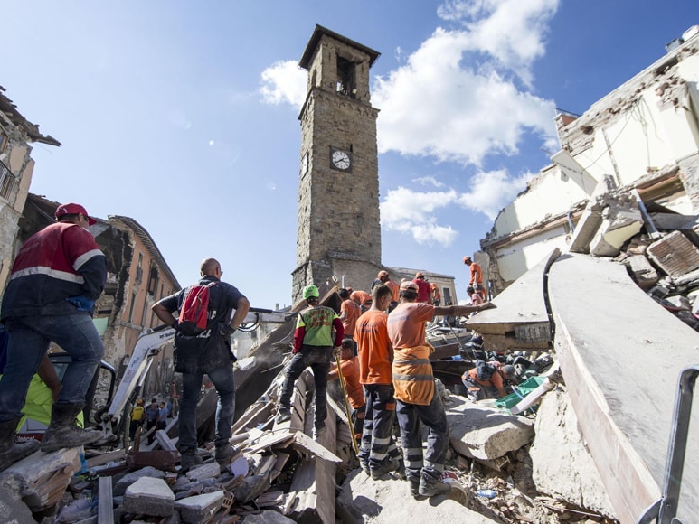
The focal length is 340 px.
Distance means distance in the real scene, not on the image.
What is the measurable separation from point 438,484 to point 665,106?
12143 millimetres

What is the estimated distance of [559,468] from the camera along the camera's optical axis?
2674mm

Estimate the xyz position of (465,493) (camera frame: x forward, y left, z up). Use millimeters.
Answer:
(2624, -882, -1766)

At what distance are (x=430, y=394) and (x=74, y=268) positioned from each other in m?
2.70

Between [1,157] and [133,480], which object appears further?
[1,157]

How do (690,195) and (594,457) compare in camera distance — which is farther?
(690,195)

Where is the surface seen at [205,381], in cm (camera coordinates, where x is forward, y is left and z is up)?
(1447, 603, -501)

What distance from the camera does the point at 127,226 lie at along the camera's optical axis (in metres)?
16.2

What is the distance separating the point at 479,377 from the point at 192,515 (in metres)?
4.16

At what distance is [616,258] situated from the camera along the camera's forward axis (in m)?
5.04

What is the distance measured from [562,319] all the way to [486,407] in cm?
164

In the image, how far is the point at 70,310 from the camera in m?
2.11

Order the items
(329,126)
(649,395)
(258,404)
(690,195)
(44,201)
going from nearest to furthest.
(649,395) < (258,404) < (690,195) < (44,201) < (329,126)

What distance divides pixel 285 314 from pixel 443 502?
189 inches

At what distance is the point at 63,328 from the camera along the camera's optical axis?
6.85 ft

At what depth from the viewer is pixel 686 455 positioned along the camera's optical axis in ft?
5.42

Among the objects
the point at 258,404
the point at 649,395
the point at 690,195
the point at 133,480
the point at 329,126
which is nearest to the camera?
the point at 649,395

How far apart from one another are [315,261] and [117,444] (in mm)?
9610

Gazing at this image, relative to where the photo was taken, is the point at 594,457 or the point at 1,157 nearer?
the point at 594,457

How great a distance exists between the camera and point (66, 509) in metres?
2.09

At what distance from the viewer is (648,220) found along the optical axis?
17.3ft

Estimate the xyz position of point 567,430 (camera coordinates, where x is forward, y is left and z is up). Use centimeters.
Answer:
(280, -177, -137)

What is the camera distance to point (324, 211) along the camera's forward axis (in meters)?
14.0
